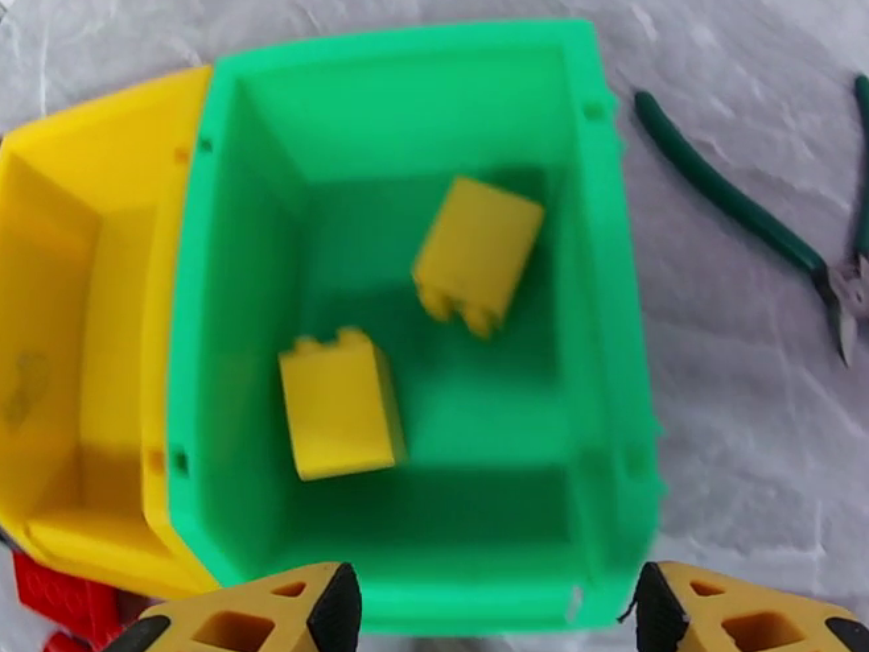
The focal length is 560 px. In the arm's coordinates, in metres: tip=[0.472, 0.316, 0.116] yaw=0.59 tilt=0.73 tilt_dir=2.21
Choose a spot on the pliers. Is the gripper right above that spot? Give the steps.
Pliers: at (852, 293)
Going straight down, the gripper lands at: (510, 524)
Error right in the image: about 0.142 m
Error up in the image: about 0.081 m
Image right, in the arm's axes = (cos(yaw), sin(yaw)) = (cos(0.59), sin(0.59)) = (0.831, 0.556)
Image up, in the arm's axes = (-sin(yaw), cos(yaw)) = (-0.556, 0.831)
Move = error right * image right + error up * image up = 0.142 * (0.831, 0.556) + 0.081 * (-0.556, 0.831) = (0.073, 0.146) m
Goal = tip + move = (0.472, 0.316) + (0.073, 0.146) = (0.545, 0.462) m
Length of the move = sqrt(0.073^2 + 0.146^2) = 0.163 m
Lined up (within 0.02 m)? 0.163 >= 0.02, so no
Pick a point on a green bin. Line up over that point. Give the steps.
Green bin: at (406, 46)
Going straight down, the gripper lands at: (510, 524)
Error right in the image: about -0.028 m
Error up in the image: about 0.138 m
Image right, in the arm's axes = (cos(yaw), sin(yaw)) = (cos(0.59), sin(0.59)) = (0.831, 0.556)
Image up, in the arm's axes = (-sin(yaw), cos(yaw)) = (-0.556, 0.831)
Move = error right * image right + error up * image up = -0.028 * (0.831, 0.556) + 0.138 * (-0.556, 0.831) = (-0.100, 0.099) m
Goal = tip + move = (0.472, 0.316) + (-0.100, 0.099) = (0.372, 0.415) m
Length of the move = sqrt((-0.100)^2 + 0.099^2) = 0.141 m
Lined up before the move (within 0.02 m)? 0.141 >= 0.02, so no
